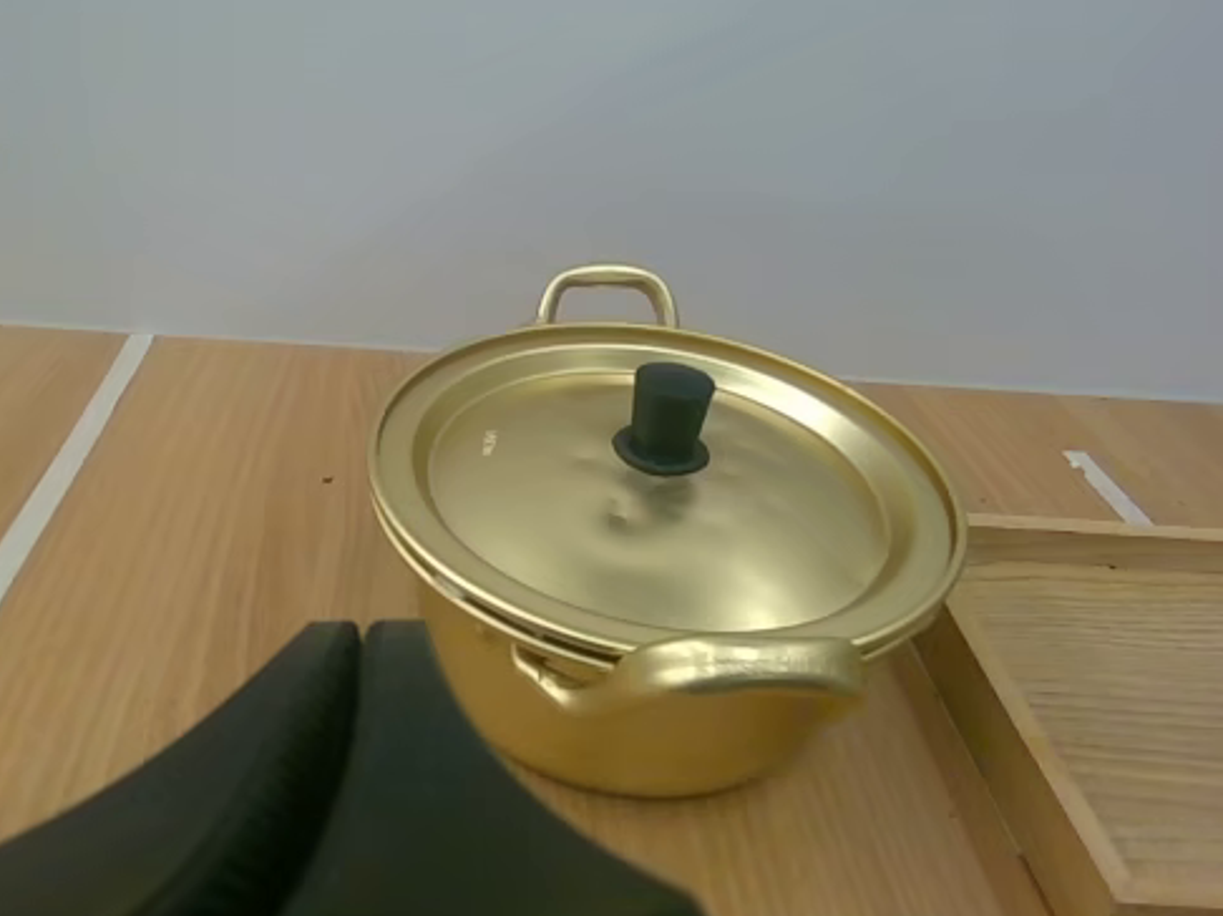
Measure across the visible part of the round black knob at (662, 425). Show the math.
Actual size ≈ 3.2 cm
Opposite edges: (659, 474), (668, 364)
Size in pixels = sqrt((668 - 659)^2 + (474 - 364)^2) = 110 px
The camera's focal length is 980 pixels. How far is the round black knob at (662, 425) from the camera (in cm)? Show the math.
Depth = focal length * actual size / size in pixels = 980 * 3.2 / 110 = 28.5 cm
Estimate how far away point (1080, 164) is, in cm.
44.8
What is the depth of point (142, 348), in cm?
48.2
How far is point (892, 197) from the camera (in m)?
0.456
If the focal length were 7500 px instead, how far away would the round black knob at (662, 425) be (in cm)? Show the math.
Depth = focal length * actual size / size in pixels = 7500 * 3.2 / 110 = 218.2 cm
